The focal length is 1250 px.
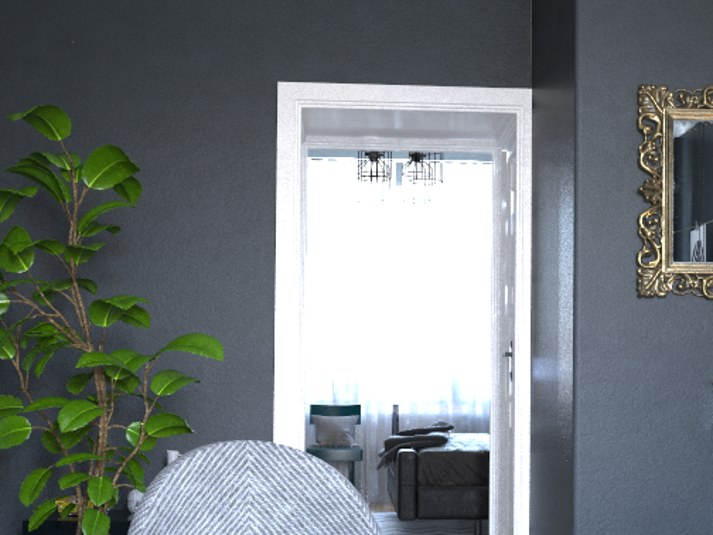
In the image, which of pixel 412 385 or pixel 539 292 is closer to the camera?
pixel 539 292

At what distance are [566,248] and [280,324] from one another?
1.47 metres

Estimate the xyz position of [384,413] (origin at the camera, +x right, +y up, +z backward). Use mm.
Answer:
(222, -1179, -10062)

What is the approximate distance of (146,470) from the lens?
5.54 m

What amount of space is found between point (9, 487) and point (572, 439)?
2549 mm

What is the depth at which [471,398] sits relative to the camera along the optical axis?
33.0 feet

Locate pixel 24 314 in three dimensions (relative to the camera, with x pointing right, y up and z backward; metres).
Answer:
(-1.44, -0.21, -5.61)

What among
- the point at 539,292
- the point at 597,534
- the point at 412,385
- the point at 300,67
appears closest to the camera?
the point at 597,534

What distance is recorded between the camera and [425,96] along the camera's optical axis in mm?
5675

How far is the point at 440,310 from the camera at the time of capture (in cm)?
1016

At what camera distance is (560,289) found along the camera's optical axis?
15.7 feet

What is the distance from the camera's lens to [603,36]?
4.58 m

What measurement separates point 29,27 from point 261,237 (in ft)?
4.47

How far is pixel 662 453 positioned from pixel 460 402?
5.67m

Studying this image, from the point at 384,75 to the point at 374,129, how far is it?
715 mm

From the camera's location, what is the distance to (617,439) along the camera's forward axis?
4438mm

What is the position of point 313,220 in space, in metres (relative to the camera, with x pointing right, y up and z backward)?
(-0.34, 0.38, -10.22)

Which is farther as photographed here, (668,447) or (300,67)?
(300,67)

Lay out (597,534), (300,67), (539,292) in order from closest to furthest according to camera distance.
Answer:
(597,534) < (539,292) < (300,67)

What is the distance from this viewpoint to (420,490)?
7250 millimetres

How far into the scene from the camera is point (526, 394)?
5549 mm

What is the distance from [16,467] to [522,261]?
240 centimetres

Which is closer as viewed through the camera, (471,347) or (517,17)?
(517,17)
